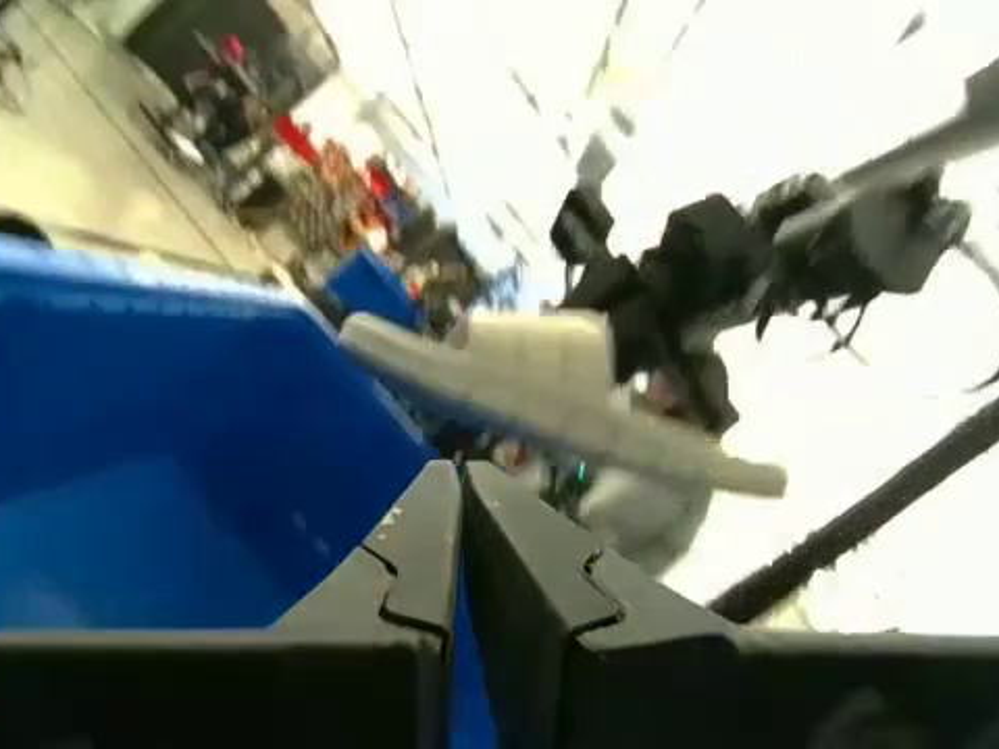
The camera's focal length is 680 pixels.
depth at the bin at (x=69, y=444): 44 centimeters
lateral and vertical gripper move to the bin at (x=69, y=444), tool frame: 23 centimeters left and 13 centimeters down
